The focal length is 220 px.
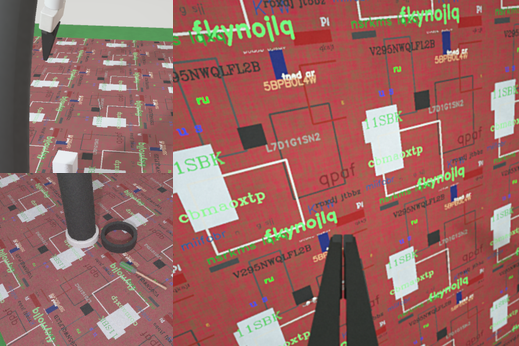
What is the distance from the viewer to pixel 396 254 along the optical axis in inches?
12.97

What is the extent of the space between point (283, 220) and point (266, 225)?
1.9 centimetres

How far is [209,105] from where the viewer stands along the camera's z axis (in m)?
0.21

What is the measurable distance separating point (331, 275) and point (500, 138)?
1.195ft

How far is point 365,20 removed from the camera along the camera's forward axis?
9.38 inches

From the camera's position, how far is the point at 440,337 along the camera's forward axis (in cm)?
41.2

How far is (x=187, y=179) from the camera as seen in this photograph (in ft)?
0.71

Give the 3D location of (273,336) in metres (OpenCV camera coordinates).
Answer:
(-0.096, 0.214, 0.290)

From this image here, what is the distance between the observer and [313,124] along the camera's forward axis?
24.5cm

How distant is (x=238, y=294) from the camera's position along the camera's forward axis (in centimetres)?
26.1

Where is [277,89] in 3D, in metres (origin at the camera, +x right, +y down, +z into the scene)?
(-0.071, -0.086, 0.225)

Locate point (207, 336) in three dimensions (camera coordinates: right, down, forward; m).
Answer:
(-0.163, 0.191, 0.260)

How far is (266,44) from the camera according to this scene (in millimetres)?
213

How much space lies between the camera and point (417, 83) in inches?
10.89
